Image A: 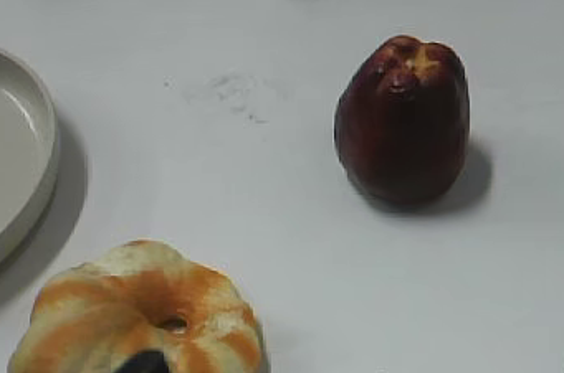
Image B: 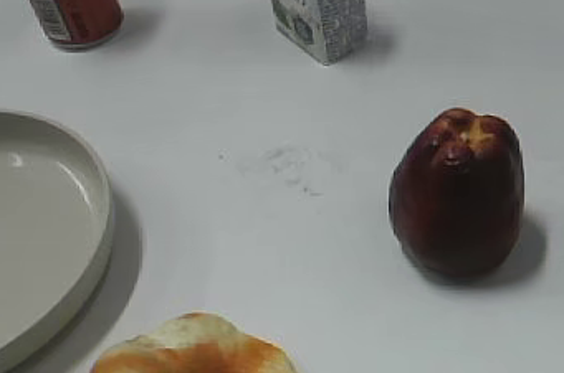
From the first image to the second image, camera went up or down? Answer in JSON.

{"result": "up"}

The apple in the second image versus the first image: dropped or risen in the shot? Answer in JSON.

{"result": "dropped"}

